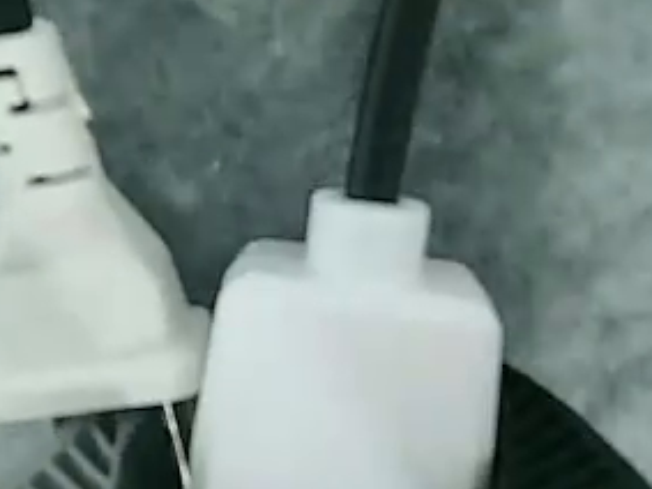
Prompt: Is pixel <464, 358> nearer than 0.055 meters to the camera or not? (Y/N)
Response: N

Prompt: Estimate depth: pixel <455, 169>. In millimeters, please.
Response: 130 millimeters

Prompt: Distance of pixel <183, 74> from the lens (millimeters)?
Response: 127 millimeters

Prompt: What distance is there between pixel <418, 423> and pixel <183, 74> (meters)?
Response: 0.051 meters

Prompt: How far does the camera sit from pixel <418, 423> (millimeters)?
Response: 109 millimeters

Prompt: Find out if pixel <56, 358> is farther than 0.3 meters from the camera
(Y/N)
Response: N

